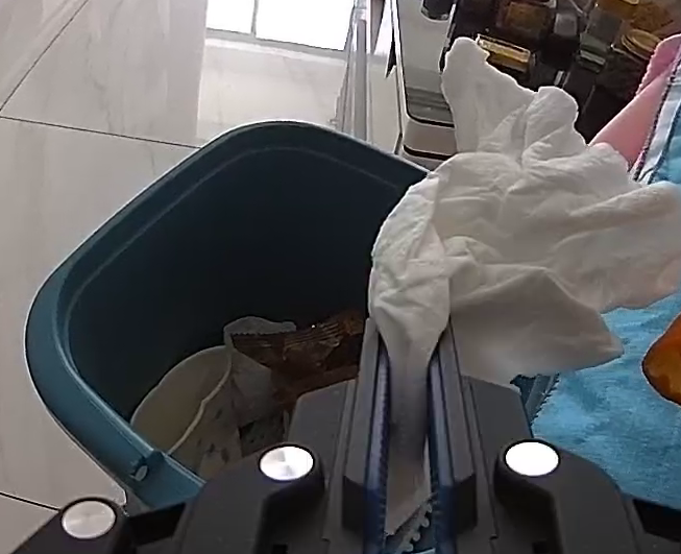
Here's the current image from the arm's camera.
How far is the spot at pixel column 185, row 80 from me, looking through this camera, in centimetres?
150.7 centimetres
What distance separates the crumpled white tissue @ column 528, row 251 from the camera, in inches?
5.2 inches
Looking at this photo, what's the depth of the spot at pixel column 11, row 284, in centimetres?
102.5 centimetres
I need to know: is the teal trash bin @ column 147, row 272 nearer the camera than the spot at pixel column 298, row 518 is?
no
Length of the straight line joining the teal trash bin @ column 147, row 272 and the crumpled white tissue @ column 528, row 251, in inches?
8.6 inches
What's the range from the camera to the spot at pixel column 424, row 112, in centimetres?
83.3 centimetres
